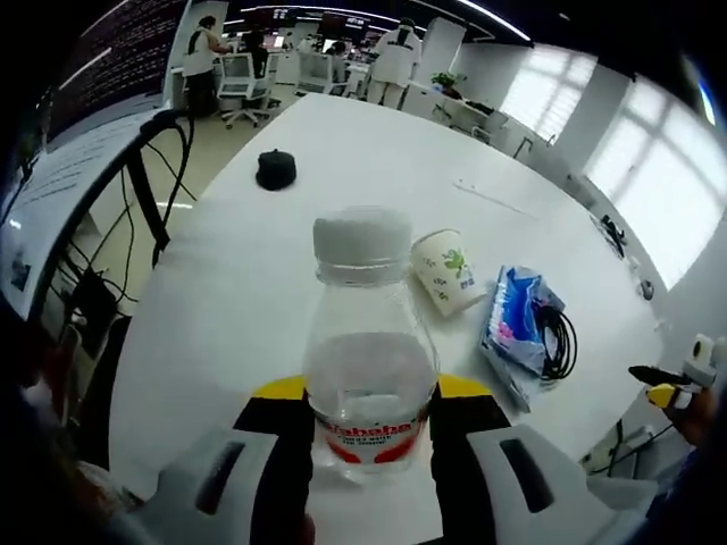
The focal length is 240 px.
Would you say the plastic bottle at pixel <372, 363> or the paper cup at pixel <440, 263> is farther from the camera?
the paper cup
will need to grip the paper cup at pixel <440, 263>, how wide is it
5 cm
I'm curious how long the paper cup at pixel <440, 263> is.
8 cm
